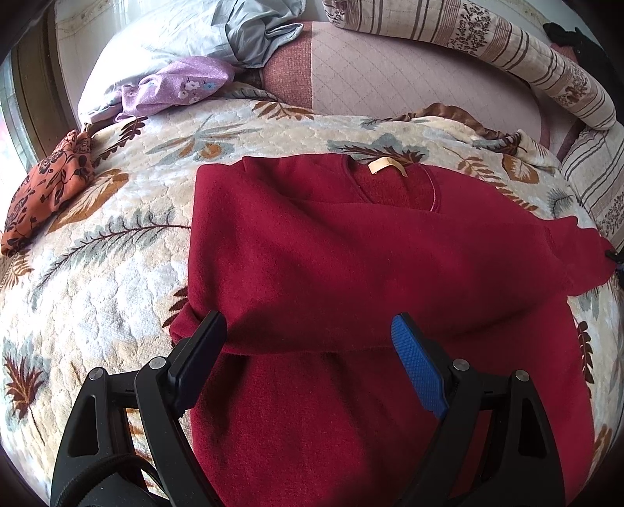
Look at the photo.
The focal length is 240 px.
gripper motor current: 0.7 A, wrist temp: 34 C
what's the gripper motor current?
0.7 A
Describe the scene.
A dark red garment is spread out, partly folded, on a cream cover printed with brown and grey leaves. Pale, lilac and orange fabric items lie toward the upper left, with patterned cushions or bolsters along the back. Two black gripper fingers reach in from the bottom of the view.
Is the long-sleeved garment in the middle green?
No, the garment in the middle is dark red.
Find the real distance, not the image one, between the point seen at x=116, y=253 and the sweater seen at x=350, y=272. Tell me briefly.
Roughly 213 mm in a straight line.
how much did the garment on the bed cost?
Can't tell from a photo.
